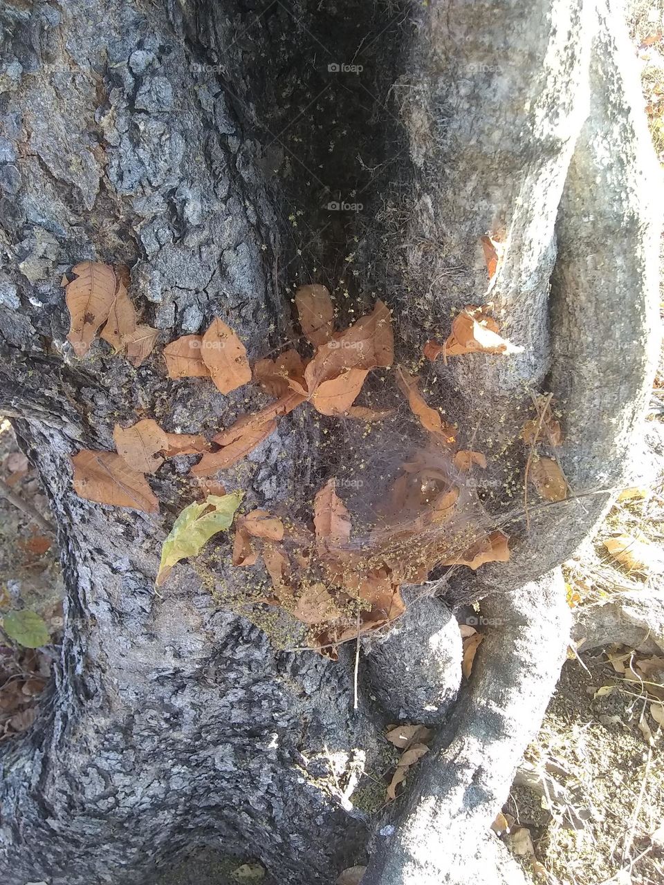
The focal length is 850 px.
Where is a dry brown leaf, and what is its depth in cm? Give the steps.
Location: (88, 303)
Edge pixels: (78, 356), (97, 262)
Size in pixels = sqrt((97 - 78)^2 + (356 - 262)^2) = 96 px
Real size: about 6.2 cm
Depth = focal length * real size / size in pixels = 850 * 6.2 / 96 = 54.9 cm
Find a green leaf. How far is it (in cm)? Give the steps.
Location: (196, 529)
Edge pixels: (155, 581), (241, 492)
Size in pixels = sqrt((241 - 155)^2 + (581 - 492)^2) = 124 px
Real size: about 9.3 cm
Depth = focal length * real size / size in pixels = 850 * 9.3 / 124 = 63.8 cm
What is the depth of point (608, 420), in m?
0.62
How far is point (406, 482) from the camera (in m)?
0.70
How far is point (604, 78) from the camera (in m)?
0.52
